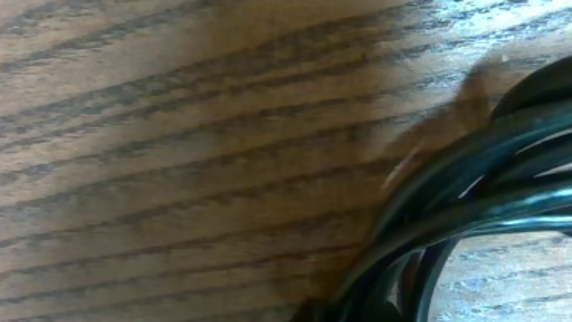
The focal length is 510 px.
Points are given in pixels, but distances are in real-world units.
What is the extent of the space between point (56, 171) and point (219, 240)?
0.103ft

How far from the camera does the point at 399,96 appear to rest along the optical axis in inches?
3.33

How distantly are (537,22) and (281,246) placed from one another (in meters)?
0.060

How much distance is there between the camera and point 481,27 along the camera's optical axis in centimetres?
8.0

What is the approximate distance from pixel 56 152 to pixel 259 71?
0.129 ft

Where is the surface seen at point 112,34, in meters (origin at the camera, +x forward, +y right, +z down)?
(0.088, -0.029, -0.021)

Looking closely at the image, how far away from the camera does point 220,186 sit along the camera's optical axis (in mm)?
93

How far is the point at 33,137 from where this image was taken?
0.311ft

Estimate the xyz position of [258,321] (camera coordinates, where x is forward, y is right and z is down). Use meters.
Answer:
(0.099, -0.005, 0.031)

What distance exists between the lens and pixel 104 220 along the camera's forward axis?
0.320 ft

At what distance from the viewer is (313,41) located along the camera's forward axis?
0.275 feet

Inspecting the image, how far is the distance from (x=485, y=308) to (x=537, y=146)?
0.111 ft

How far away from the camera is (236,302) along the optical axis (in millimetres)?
99

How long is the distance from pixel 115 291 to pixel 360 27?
0.067 metres

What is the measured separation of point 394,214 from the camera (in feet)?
0.284

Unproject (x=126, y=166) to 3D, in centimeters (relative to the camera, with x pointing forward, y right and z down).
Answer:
(9.4, -2.8, 0.1)

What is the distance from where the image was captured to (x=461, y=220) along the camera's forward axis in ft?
0.269
